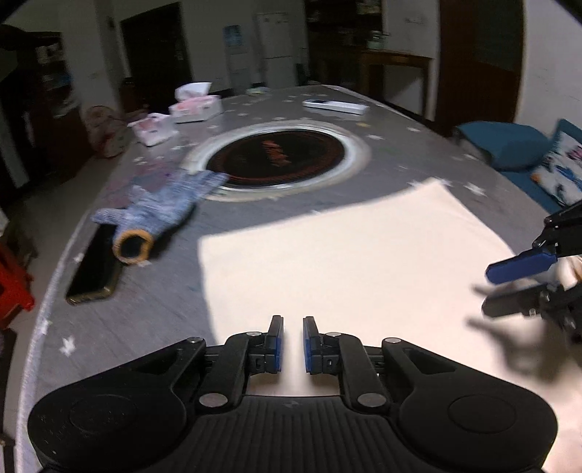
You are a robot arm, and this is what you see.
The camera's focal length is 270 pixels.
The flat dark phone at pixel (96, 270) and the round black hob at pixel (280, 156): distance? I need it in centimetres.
31.5 centimetres.

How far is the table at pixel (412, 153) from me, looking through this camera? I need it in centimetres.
40.3 centimetres.

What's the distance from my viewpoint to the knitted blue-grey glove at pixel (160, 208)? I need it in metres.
0.302 metres.

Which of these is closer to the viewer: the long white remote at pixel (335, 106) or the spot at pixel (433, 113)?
The long white remote at pixel (335, 106).

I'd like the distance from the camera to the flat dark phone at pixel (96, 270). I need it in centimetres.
24.6 centimetres.

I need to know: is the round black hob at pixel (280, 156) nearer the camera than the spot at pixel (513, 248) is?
No.

